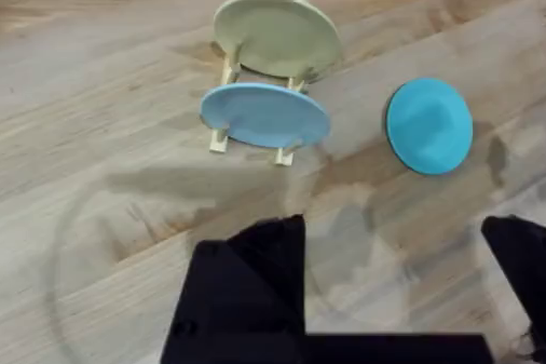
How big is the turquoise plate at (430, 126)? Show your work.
Physical span ≈ 11.4 cm
Edge pixels: (429, 78), (429, 174)
Span in pixels = 174 − 78 = 96 px
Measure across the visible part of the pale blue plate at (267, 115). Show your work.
Physical span ≈ 11.0 cm
Edge pixels: (201, 107), (330, 124)
Span in pixels = √((330 − 201)² + (124 − 107)²) = 130 px
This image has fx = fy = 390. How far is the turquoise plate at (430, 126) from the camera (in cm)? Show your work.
Depth = focal length × physical span ÷ span in pixels = 390 × 11.4 ÷ 96 = 46.3 cm
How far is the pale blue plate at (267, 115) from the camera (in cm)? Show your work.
Depth = focal length × physical span ÷ span in pixels = 390 × 11.0 ÷ 130 = 33.0 cm
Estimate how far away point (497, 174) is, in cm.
49.4
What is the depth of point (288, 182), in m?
0.417
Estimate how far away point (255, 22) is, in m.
0.334
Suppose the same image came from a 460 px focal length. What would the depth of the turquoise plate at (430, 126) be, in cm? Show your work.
Depth = focal length × physical span ÷ span in pixels = 460 × 11.4 ÷ 96 = 54.6 cm
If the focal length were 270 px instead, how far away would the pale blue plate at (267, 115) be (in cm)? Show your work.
Depth = focal length × physical span ÷ span in pixels = 270 × 11.0 ÷ 130 = 22.8 cm
